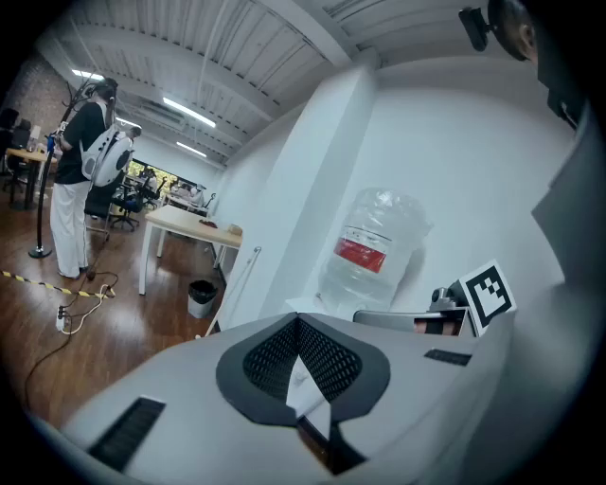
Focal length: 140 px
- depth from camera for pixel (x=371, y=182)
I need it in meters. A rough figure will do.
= 0.67
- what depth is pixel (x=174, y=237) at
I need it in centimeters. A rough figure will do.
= 243
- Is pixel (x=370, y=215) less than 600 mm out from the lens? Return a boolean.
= true
